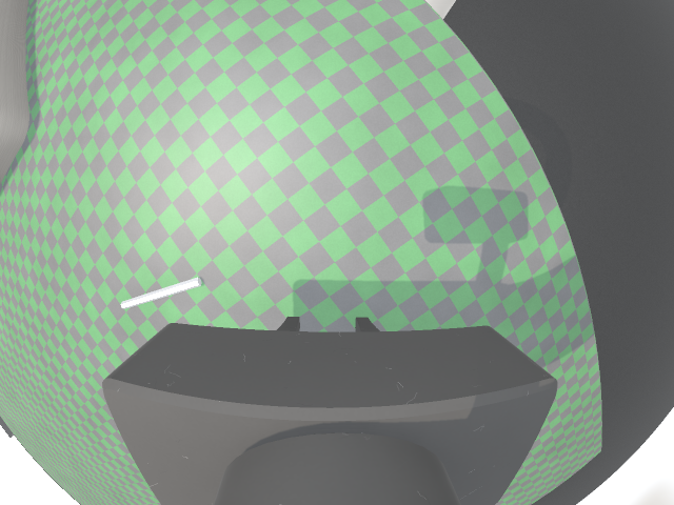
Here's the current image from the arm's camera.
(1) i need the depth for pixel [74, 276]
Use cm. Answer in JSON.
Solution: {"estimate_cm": 14.1}
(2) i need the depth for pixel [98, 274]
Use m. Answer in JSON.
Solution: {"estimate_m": 0.141}
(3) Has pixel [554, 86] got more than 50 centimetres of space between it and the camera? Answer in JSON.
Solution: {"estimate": true}
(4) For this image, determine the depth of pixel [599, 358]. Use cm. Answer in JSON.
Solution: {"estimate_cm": 104.7}
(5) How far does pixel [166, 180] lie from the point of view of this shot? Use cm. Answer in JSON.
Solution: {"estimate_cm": 13.1}
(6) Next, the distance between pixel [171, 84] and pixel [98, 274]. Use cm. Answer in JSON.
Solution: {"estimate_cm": 12.5}
